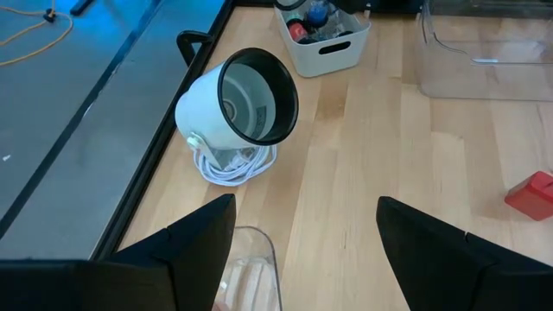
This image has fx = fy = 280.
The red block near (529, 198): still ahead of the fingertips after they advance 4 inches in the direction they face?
Yes

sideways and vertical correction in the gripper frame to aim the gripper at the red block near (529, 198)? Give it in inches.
11.9 inches right, 4.3 inches down

